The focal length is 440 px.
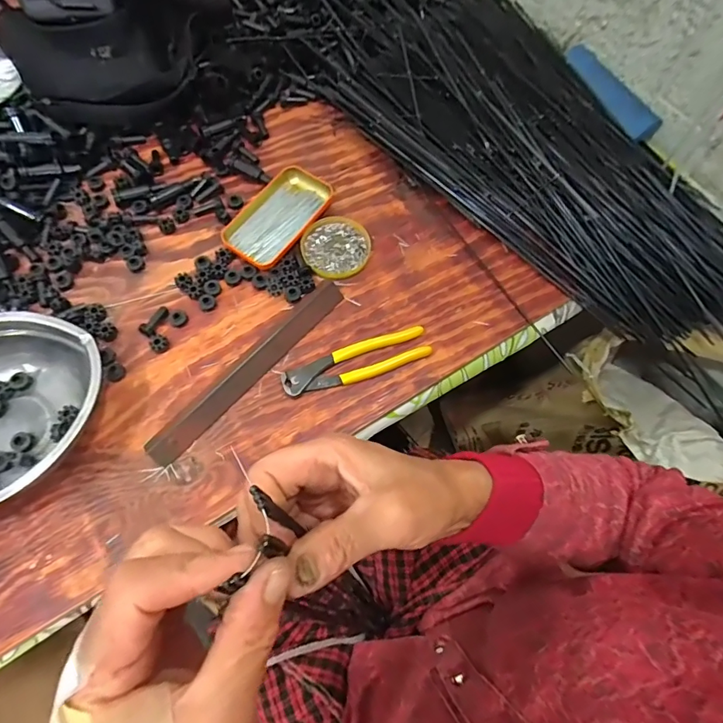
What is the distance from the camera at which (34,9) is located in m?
0.51

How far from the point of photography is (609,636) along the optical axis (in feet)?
0.76

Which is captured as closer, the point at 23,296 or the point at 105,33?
the point at 23,296

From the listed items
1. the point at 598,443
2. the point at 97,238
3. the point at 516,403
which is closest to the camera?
the point at 97,238

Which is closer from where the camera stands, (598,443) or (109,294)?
(109,294)

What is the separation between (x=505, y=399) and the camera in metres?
1.14

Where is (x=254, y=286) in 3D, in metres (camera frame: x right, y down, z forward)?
(-0.126, -0.089, 0.526)

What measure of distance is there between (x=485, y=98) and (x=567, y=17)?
0.23 meters

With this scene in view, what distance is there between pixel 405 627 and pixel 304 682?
0.400ft

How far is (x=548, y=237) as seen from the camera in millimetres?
556

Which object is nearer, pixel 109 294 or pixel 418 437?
pixel 109 294

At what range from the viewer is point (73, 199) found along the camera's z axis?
56.8 cm

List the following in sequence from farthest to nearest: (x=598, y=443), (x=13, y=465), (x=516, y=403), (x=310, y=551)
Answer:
(x=516, y=403)
(x=598, y=443)
(x=13, y=465)
(x=310, y=551)

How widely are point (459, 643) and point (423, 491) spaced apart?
21.5cm

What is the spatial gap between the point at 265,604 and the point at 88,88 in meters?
0.65

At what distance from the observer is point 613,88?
630mm

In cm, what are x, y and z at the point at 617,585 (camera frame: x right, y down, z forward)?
(16.6, 14.6, 28.8)

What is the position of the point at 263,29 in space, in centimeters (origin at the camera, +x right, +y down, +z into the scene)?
(-14.3, -48.3, 64.7)

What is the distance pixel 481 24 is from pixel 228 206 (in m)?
0.43

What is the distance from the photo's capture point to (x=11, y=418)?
0.46 metres

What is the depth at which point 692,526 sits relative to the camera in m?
0.29

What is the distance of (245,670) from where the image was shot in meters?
0.17

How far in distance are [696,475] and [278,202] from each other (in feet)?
1.96
